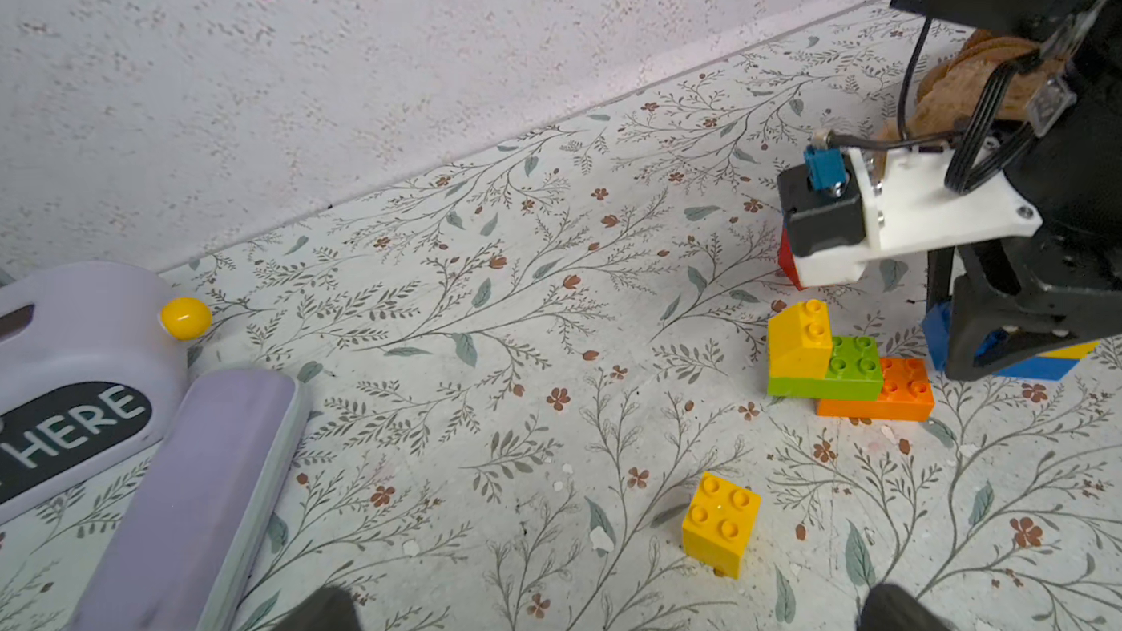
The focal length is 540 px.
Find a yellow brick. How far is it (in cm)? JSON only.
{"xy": [725, 507], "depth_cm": 27.4}
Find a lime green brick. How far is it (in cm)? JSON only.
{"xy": [853, 378], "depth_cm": 31.0}
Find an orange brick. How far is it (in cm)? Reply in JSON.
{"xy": [907, 401], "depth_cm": 31.4}
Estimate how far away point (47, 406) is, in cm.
33.8
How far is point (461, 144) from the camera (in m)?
0.595
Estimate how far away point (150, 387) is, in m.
0.365
